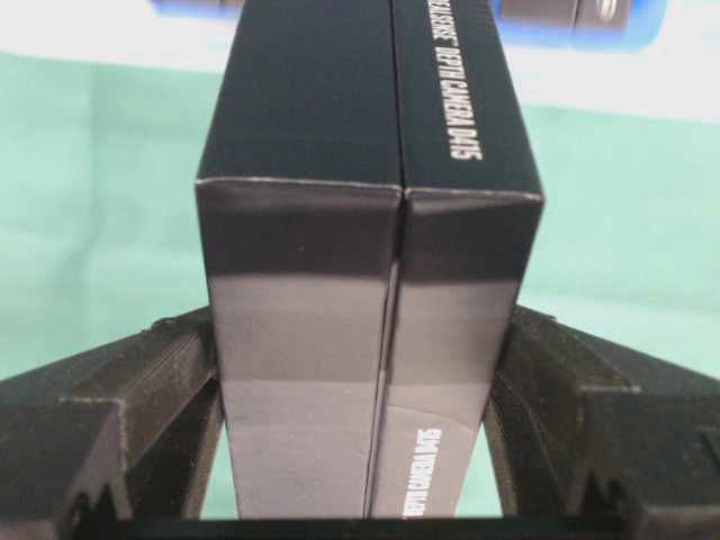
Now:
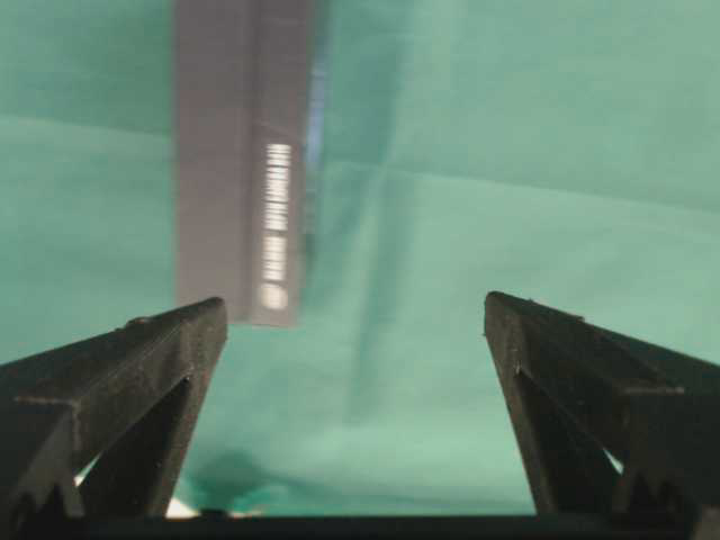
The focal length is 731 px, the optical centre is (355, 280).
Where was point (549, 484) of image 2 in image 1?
on the gripper
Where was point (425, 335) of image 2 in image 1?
hidden
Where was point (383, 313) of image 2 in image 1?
hidden
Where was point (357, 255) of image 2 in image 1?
hidden
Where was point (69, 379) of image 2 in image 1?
on the gripper
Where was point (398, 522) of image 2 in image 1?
on the gripper
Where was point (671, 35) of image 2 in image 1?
out of view
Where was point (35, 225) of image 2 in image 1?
hidden
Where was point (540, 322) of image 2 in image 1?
on the gripper
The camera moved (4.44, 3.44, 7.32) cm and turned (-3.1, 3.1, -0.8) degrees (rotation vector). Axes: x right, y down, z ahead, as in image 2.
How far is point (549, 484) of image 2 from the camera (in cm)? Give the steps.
Same point in image 1: it moves with the camera, so can't triangulate
Depth by eye: about 12.5 cm
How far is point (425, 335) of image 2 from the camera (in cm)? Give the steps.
Same point in image 1: hidden, so can't triangulate
Depth by eye: about 42.0 cm
